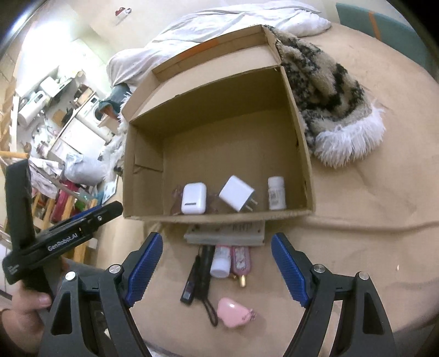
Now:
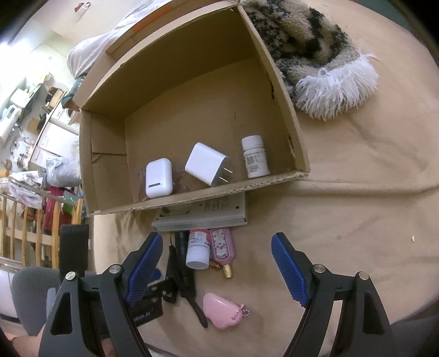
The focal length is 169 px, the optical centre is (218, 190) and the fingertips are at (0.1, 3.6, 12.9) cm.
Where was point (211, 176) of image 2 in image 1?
[241, 204]
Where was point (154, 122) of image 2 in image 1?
[194, 148]
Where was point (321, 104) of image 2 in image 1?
[333, 155]
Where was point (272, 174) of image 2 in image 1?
[288, 209]
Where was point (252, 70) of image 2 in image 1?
[282, 120]
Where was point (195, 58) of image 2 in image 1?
[237, 102]
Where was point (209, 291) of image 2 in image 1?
[225, 296]
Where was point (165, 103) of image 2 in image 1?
[205, 134]
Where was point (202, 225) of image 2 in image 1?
[227, 242]
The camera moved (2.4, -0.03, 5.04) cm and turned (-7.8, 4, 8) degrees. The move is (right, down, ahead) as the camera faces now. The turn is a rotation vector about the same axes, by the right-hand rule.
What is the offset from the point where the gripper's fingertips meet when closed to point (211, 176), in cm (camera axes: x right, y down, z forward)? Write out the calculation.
In image 1: (241, 204)
Lens distortion: small
Corrected for the turn = (241, 204) rotated by (7.8, -4, -8) degrees = (229, 179)
Disparity in x = 229 − 211 = 18 px
Pixels from centre = 229 − 218 = 11 px
Depth = (focal length × move right − pixels from centre × move ahead) / disparity = (169 × 2.4 − 11 × 5.04) / 18 = (405.6 − 55.44) / 18 = 350.16 / 18 = 19.5 cm
Right of the camera = (x − centre x) × depth / focal length = (211 − 218) × 19.5 / 169 = -0.8 cm
Down from the camera = (y − centre y) × depth / focal length = (176 − 190) × 19.5 / 169 = -1.6 cm
From the fingertips = (right, down, depth) − fingertips = (-0.8, -1.6, 19.5) − (0.1, 3.6, 12.9) = (-0.9, -5.2, 6.6) cm
Between the fingers? no
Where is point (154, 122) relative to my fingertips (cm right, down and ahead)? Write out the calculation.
In image 1: (194, 148)
Lens distortion: too large to triangulate
Estimated depth ≈ 25.3 cm
Right of the camera ≈ -10.7 cm
Down from the camera ≈ -11.4 cm
From the fingertips = (right, down, depth) − fingertips = (-10.7, -11.4, 25.3) − (0.1, 3.6, 12.9) = (-10.8, -15.0, 12.4) cm
Between the fingers? no
